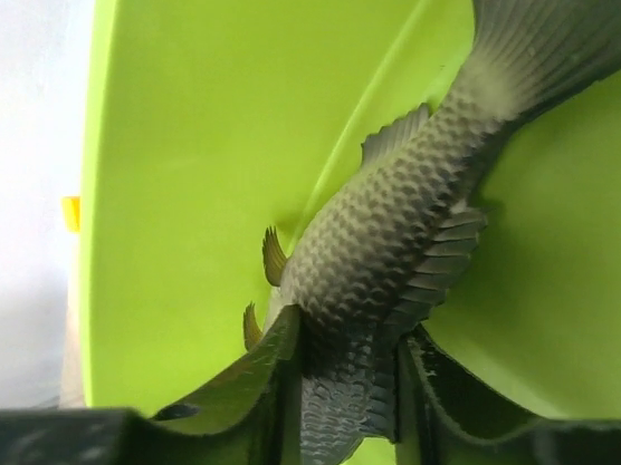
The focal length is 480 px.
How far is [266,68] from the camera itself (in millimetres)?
116

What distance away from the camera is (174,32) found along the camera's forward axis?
0.332 ft

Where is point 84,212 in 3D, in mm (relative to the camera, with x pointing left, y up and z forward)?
(58, 5, 133)

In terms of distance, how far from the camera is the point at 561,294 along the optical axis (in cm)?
11.4

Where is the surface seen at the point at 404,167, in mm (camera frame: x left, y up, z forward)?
(-23, 16, 115)

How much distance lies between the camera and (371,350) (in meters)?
0.125

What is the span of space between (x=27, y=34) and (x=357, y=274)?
31.8 cm

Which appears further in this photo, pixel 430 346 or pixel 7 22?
pixel 7 22

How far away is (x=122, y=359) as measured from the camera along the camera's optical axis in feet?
0.570

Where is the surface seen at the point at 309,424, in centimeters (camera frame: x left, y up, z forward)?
(0.0, -5.4, 13.5)

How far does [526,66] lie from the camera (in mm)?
94

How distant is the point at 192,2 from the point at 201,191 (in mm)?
54

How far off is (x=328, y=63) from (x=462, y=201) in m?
0.047

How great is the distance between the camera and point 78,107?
0.395 metres

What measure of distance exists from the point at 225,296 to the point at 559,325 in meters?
0.112

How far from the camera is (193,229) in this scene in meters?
0.149

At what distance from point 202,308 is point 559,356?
11.8cm

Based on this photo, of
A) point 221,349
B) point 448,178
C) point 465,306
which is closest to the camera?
point 448,178

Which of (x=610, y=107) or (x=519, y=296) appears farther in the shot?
(x=519, y=296)

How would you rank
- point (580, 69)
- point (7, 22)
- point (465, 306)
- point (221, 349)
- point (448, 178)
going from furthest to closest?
point (7, 22) → point (221, 349) → point (465, 306) → point (448, 178) → point (580, 69)

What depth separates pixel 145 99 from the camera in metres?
0.111

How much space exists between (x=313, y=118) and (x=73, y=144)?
0.347 meters

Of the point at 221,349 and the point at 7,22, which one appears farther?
the point at 7,22
